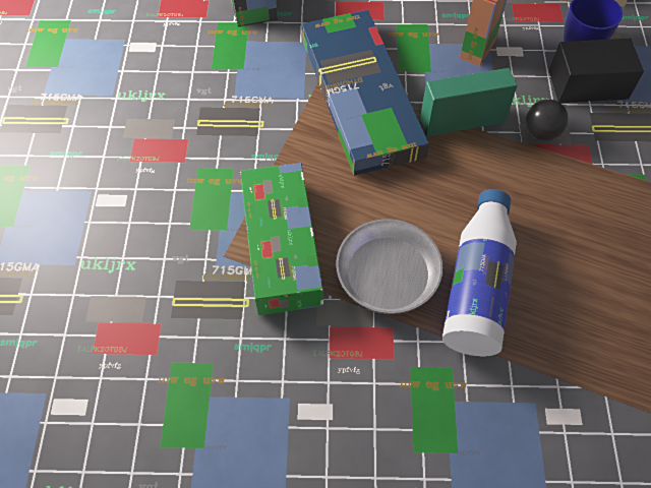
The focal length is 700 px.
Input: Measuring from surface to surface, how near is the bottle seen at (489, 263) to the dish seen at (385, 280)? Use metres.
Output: Roughly 0.010 m.
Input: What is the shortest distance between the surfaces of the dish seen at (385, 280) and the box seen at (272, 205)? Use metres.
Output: Roughly 0.016 m.
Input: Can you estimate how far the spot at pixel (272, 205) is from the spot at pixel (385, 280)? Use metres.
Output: Roughly 0.126 m.
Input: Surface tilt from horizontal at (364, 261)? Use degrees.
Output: Roughly 0 deg.
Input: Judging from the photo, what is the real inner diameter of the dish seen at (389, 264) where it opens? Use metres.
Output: Roughly 0.094 m.
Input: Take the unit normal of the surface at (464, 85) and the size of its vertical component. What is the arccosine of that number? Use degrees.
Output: Roughly 0 deg.
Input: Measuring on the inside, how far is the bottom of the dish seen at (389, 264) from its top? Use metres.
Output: Roughly 0.017 m.
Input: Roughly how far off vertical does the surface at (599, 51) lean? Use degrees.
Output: Roughly 90 deg.
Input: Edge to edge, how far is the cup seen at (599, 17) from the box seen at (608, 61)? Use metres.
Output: Roughly 0.008 m.
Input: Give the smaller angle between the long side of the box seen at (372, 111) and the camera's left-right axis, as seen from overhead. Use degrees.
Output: Roughly 74 deg.
